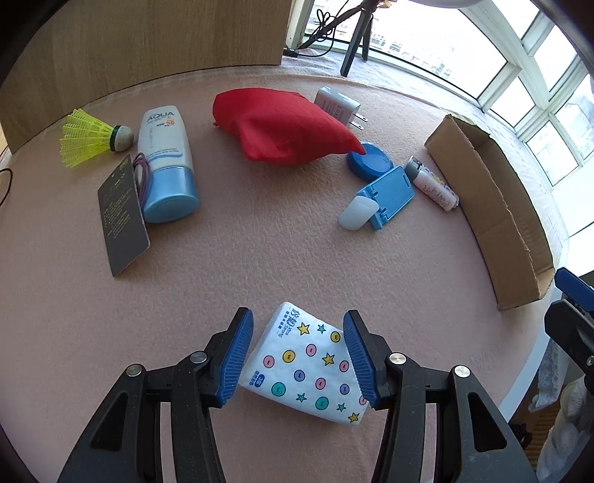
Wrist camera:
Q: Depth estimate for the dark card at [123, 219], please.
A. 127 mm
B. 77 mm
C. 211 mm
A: A
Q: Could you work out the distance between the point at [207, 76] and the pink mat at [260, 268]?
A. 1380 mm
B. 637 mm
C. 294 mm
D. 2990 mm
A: C
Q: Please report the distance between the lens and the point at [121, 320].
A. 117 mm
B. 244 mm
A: A
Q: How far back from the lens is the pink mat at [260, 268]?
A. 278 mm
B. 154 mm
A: B
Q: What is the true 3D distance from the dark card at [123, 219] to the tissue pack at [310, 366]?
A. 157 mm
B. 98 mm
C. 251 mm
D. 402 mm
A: A
